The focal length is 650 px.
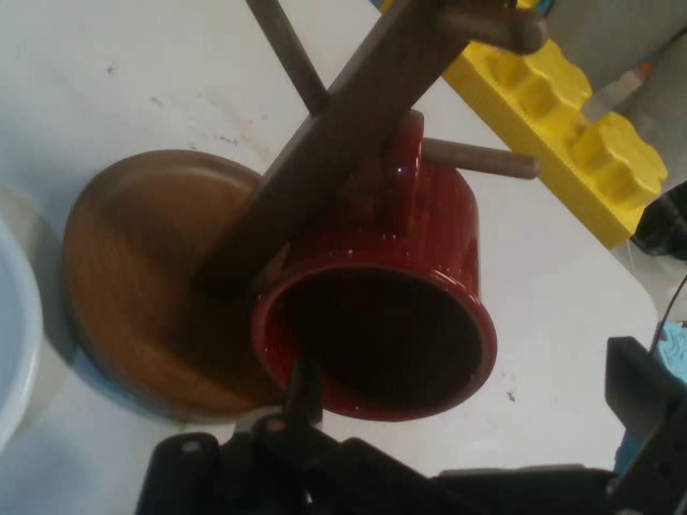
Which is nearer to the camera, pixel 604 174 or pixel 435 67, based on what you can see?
pixel 435 67

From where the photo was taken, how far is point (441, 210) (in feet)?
0.862

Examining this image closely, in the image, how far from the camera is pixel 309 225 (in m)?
0.262

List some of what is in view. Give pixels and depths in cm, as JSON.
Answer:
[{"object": "red mug", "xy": [397, 300], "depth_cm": 31.3}, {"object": "pale bowl", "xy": [10, 332], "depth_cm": 22.1}, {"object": "brown wooden mug tree", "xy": [354, 119], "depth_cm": 22.2}]

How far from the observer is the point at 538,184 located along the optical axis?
1.876ft

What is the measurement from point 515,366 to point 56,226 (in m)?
0.293

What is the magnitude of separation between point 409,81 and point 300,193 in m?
0.065

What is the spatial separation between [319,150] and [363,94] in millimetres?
29

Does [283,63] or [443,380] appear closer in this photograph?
[283,63]

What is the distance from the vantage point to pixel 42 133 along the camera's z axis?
32.8 centimetres

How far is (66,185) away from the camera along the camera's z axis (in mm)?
320

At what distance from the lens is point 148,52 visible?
1.307 feet

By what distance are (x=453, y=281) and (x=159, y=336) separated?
0.441ft

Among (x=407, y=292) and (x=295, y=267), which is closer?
(x=295, y=267)

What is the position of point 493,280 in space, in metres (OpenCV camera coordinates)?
(0.107, 0.017, 0.469)

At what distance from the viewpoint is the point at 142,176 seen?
0.323 m

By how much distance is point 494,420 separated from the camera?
0.398 meters

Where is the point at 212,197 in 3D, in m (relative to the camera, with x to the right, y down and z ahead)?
(-0.070, -0.031, 0.342)
